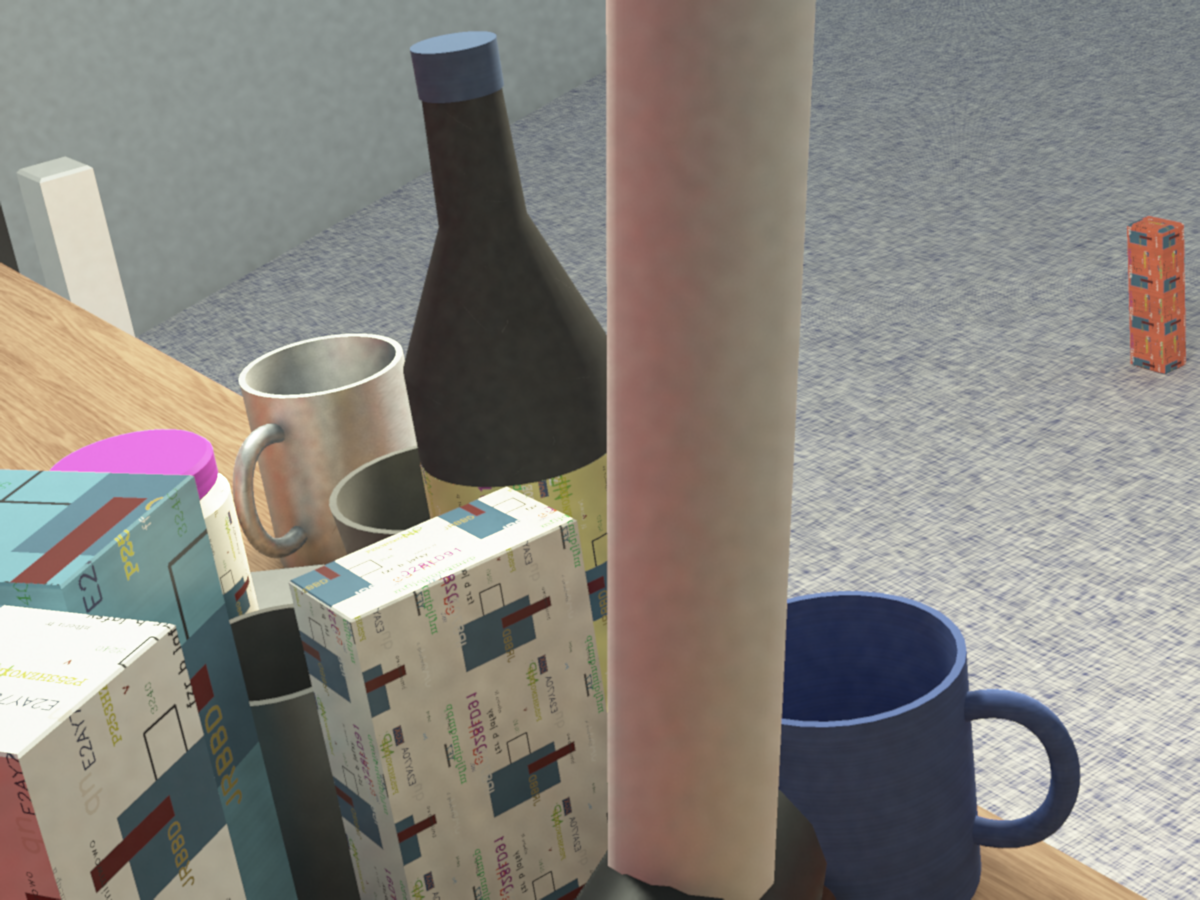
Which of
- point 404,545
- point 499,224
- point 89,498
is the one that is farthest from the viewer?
point 499,224

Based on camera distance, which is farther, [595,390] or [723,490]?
[595,390]

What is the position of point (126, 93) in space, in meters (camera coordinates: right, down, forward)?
(-0.973, -0.732, 3.969)

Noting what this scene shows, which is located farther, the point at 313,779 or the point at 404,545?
the point at 313,779

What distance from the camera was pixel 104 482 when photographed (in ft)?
1.92

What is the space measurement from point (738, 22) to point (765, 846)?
8.10 inches

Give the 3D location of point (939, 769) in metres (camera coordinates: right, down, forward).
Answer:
(0.113, 0.107, 0.645)

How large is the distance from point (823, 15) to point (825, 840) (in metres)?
5.57

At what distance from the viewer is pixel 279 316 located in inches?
159.43

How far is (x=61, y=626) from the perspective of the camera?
487 millimetres

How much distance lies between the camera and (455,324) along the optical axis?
67.6 centimetres

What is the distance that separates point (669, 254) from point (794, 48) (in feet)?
0.16

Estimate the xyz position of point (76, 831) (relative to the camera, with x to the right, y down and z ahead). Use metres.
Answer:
(-0.122, 0.089, 0.451)

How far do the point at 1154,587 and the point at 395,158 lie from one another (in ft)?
9.00

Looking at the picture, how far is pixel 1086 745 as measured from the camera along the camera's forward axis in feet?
7.34

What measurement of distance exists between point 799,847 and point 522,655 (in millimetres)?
158

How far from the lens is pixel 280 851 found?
0.63m

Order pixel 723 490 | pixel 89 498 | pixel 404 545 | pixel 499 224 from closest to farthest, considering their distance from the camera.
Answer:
pixel 723 490 → pixel 89 498 → pixel 404 545 → pixel 499 224

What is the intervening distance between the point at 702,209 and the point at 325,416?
57.6cm

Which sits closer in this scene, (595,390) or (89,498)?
(89,498)

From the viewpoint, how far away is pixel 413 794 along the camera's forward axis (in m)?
0.62

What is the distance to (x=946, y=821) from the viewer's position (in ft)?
2.15

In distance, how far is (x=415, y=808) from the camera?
0.62 metres
